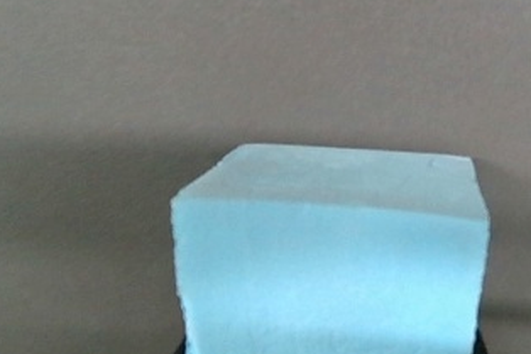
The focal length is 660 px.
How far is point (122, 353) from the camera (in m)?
0.193
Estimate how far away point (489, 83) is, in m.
0.175
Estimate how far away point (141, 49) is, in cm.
17.8
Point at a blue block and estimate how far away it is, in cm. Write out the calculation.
Position in the image: (330, 263)
Edges: (182, 308), (476, 329)
Size in pixels = sqrt((476 - 182)^2 + (329 - 308)^2) = 295 px
Real size: about 5.7 cm
Depth = focal length * real size / size in pixels = 660 * 5.7 / 295 = 12.8 cm
